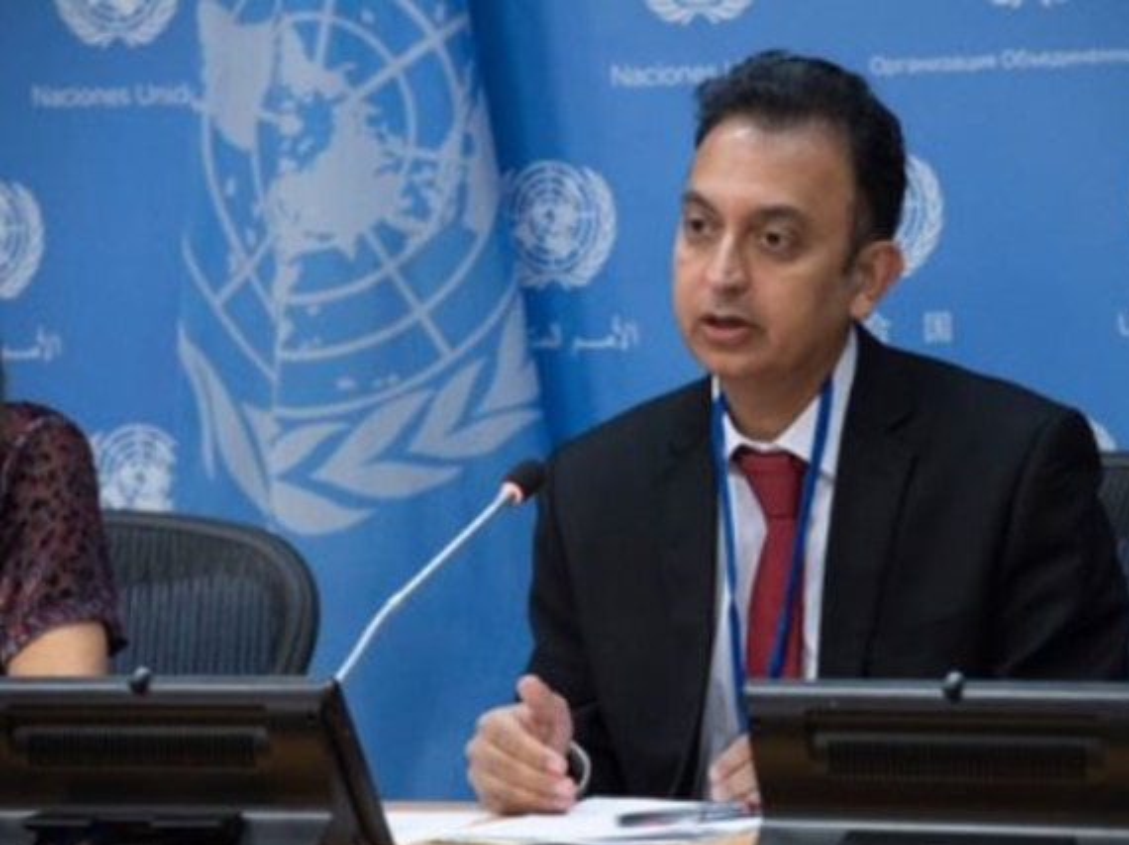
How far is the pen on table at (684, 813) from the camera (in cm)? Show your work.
Endpoints: (616, 822), (751, 814)
Actual span ~ 14.9 cm
Span in the image = sqrt((751 - 616)**2 + (822 - 814)**2) = 135 px
Focal length ~ 4690 px
Depth = focal length * actual span / span in the image = 4690 * 14.9 / 135 = 517.6 cm
